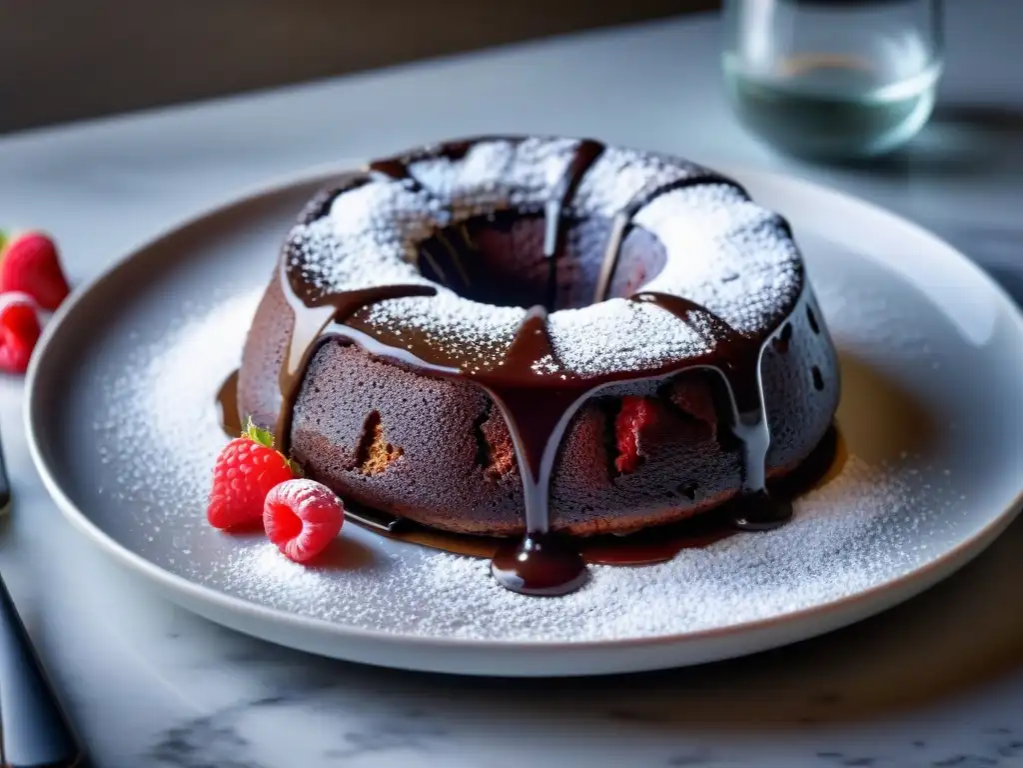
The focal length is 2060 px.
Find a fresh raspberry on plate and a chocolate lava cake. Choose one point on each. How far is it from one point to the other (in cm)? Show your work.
Fresh raspberry on plate: at (246, 478), depth ≈ 48.1 cm
Chocolate lava cake: at (541, 338), depth ≈ 47.7 cm
Offset in the image plane ≈ 7.6 cm
Depth offset = 48.1 − 47.7 = 0.4 cm
Straight-line distance = √(offset in the image plane² + depth offset²) = √(7.6² + 0.4²) = 7.6 cm
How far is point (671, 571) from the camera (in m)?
0.47
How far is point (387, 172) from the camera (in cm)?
55.9
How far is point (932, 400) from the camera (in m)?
0.53
